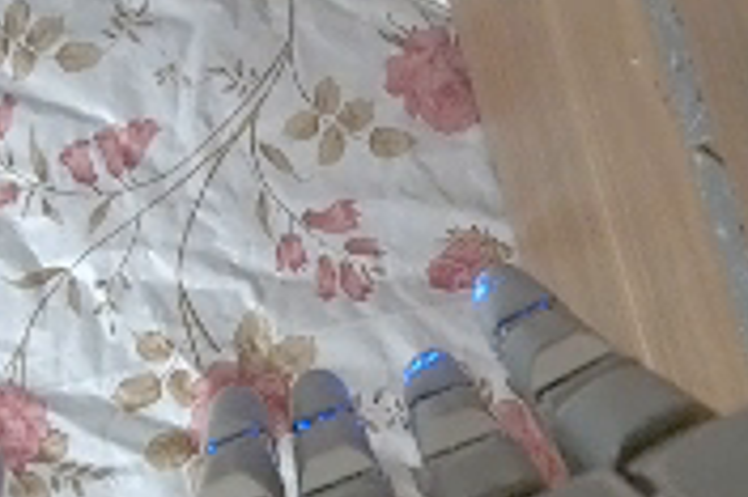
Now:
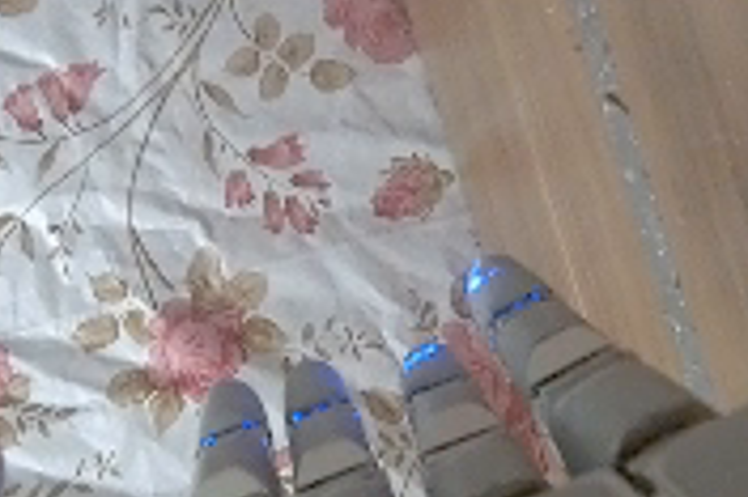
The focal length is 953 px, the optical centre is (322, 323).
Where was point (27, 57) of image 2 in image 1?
[86, 112]
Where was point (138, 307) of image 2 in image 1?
[182, 368]
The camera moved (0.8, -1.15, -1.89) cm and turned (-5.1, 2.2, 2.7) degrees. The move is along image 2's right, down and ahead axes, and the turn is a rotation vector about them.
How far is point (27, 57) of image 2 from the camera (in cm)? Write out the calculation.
Match in image 1: (86, 112)
Lens distortion: small, but non-square pixels can throw off triangulation
Estimated depth ≈ 53.1 cm
